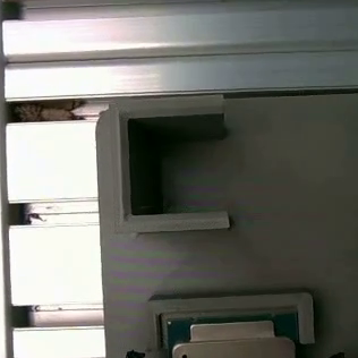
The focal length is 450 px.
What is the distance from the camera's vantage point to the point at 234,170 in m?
0.166

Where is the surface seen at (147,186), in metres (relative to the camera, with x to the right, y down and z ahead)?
(-0.010, 0.003, 0.149)

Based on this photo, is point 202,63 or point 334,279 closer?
point 334,279

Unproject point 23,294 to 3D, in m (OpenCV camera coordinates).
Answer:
(-0.060, 0.045, 0.176)

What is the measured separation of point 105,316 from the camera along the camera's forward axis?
164mm

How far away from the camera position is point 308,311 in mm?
148

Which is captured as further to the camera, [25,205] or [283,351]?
[25,205]

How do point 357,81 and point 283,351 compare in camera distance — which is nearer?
point 283,351

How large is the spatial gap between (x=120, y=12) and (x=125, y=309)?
11.5cm

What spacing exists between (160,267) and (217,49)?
86 millimetres

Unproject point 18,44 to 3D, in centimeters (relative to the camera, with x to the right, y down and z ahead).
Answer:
(-6.2, -5.2, 18.5)

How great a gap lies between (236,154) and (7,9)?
0.354 ft

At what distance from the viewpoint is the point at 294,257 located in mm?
160

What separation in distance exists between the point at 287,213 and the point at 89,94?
0.089 metres

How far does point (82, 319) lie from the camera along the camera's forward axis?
0.175m

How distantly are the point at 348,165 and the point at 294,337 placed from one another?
65 millimetres

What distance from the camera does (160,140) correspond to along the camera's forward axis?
16.4 centimetres

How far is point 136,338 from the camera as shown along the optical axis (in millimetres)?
162

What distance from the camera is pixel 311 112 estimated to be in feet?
0.543

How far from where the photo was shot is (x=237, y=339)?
149 mm
